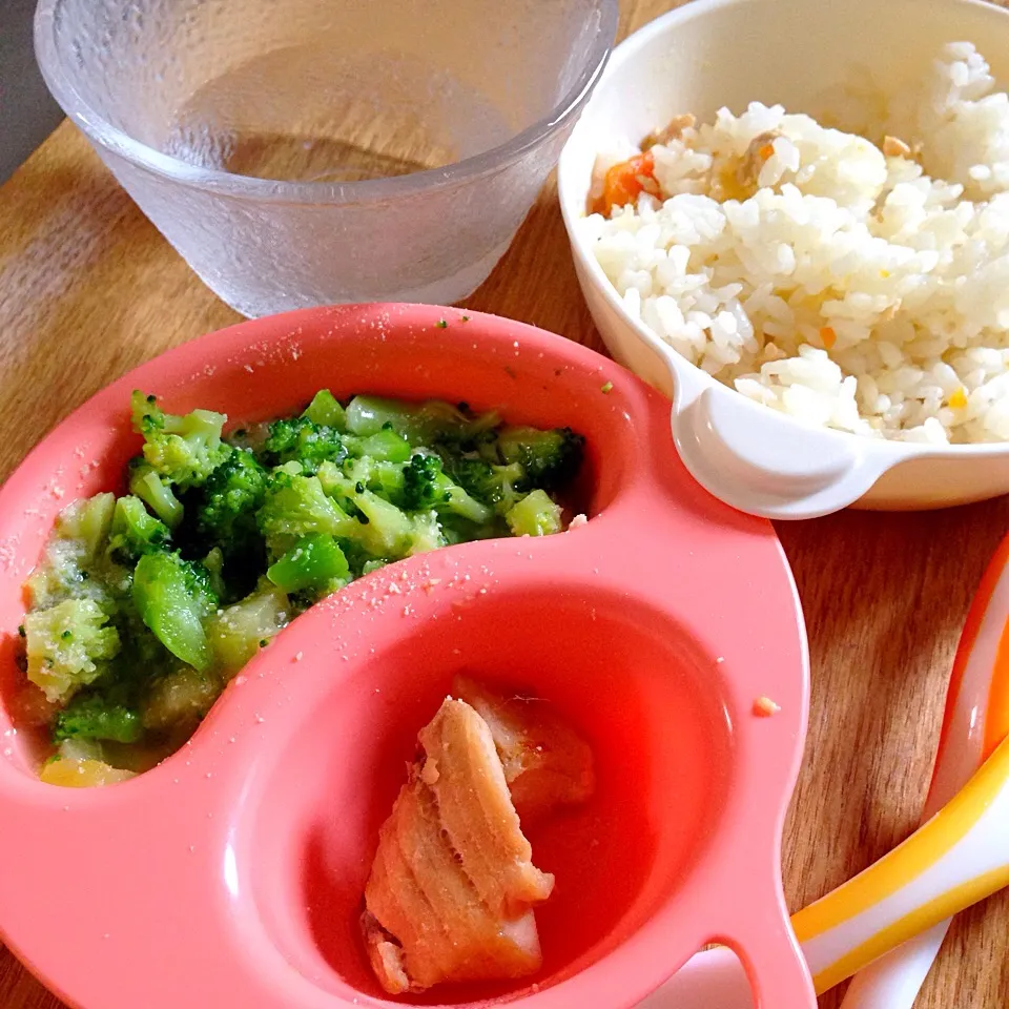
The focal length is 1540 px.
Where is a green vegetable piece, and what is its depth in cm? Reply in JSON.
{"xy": [176, 604], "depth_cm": 25.6}
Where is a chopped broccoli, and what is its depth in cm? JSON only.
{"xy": [254, 549], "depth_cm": 27.3}
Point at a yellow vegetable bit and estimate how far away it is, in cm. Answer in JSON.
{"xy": [82, 774], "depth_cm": 24.5}
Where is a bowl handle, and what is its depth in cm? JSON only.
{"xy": [767, 453], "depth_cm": 26.0}
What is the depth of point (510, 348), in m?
0.279
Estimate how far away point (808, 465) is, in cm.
26.0
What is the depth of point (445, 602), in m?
0.257
